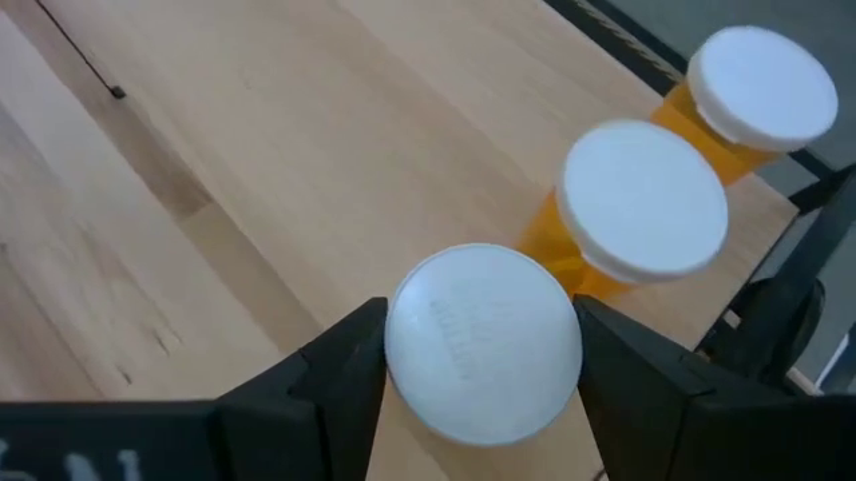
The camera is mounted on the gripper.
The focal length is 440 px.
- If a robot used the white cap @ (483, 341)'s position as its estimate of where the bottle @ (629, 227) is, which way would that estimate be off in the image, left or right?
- left
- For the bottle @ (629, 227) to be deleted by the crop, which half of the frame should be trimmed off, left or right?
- right
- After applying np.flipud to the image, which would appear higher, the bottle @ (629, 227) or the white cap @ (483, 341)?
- the white cap
